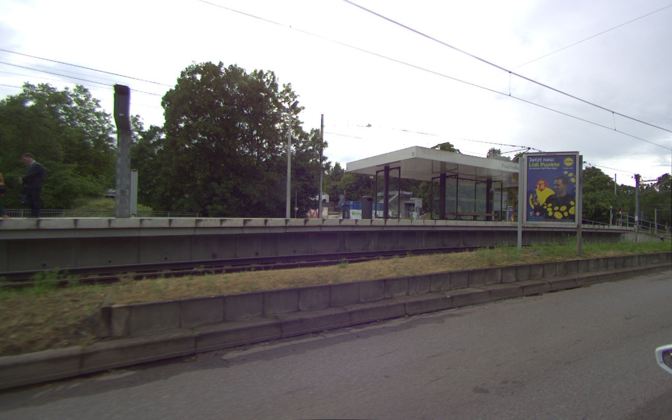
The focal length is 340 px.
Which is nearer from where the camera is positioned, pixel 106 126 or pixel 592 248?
pixel 592 248

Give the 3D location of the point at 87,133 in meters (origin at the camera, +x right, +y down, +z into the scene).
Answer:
(-45.57, -13.83, 62.50)

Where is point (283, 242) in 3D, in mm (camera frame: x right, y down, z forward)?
(-1675, 879, 10505)

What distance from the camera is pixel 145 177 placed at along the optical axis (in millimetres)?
29856

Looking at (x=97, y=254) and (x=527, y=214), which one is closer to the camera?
(x=97, y=254)

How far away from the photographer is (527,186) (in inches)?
372

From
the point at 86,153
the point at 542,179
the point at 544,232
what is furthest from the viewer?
the point at 86,153

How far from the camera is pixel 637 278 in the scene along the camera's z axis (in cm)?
862

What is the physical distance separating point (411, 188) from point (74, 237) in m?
68.2

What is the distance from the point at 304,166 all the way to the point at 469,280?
2858cm

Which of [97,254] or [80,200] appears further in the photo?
[80,200]

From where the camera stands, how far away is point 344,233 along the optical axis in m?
11.7

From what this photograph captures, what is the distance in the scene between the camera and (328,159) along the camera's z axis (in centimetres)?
3572

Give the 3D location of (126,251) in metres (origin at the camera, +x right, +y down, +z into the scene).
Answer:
(-5.16, 0.90, 8.38)

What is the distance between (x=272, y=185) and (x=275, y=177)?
2.91 ft

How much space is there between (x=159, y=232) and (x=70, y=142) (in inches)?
2536

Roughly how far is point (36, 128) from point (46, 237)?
145 feet

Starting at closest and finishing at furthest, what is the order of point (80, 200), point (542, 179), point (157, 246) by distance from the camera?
point (157, 246), point (542, 179), point (80, 200)

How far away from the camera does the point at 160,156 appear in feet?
100

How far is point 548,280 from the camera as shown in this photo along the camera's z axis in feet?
24.2

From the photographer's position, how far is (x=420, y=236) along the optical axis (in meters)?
13.5

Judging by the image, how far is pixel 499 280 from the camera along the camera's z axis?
6938 millimetres

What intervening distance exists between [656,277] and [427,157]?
7573 mm
